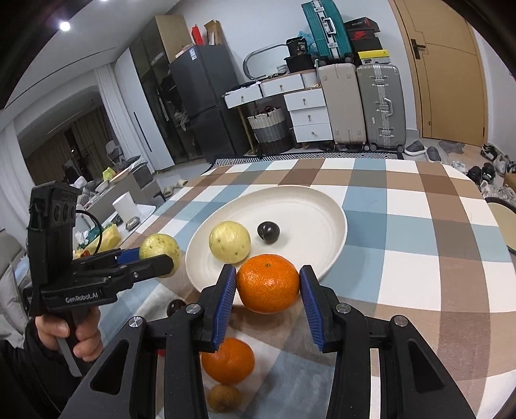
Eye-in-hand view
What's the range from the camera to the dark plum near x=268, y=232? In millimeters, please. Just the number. 240
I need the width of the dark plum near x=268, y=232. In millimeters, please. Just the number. 26
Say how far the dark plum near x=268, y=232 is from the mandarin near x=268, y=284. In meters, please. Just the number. 0.129
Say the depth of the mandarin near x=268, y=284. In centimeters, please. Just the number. 11.3
